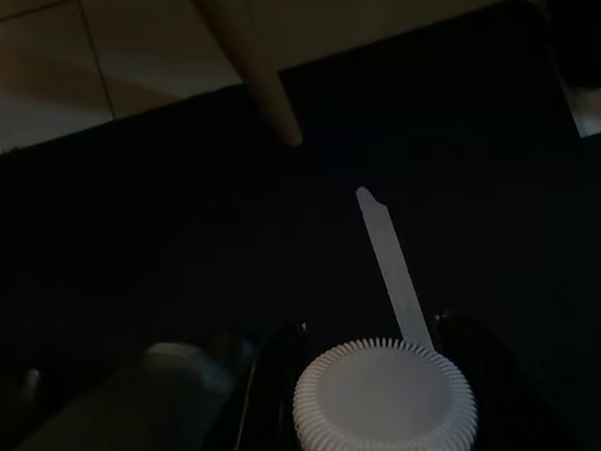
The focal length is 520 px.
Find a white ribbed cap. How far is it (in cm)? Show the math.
Position in the image: (384, 407)
Opposite edges: (299, 437), (473, 437)
Apparent size = 473 - 299 = 174 px
Real size ≈ 2.3 cm
Distance = focal length · real size / apparent size = 520 · 2.3 / 174 = 6.9 cm
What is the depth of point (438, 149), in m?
0.642
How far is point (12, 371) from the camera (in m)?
0.635
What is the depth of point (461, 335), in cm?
9.4
